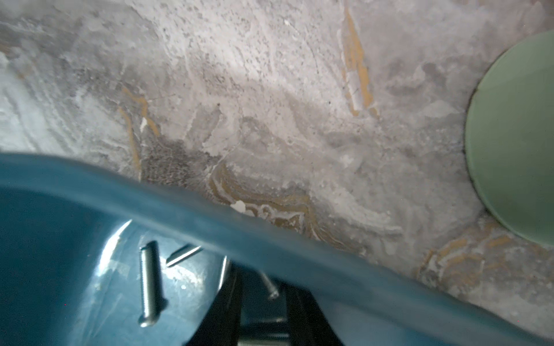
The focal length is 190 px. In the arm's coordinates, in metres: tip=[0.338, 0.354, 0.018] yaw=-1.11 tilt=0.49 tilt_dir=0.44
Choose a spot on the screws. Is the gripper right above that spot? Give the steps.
Screws: pixel (150, 284)
Spot straight below the gripper: (267, 277)
Gap right in the image ≈ -0.058 m
Gap up in the image ≈ -0.002 m
Image right, in the arm's axes = (cos(yaw), sin(yaw)) = (cos(-1.11), sin(-1.11)) = (0.445, -0.896)
Image up, in the arm's axes = (-sin(yaw), cos(yaw)) = (0.896, 0.445)
Move = gap right × image right + gap up × image up = -0.058 × (0.445, -0.896) + (-0.002) × (0.896, 0.445) = (-0.028, 0.051) m
New position = tip + move = (0.338, 0.354) + (-0.028, 0.051) = (0.310, 0.405) m
Distance to move = √((-0.028)² + 0.051²) = 0.058 m
Lined up (within 0.02 m)? 0.058 ≥ 0.02, so no
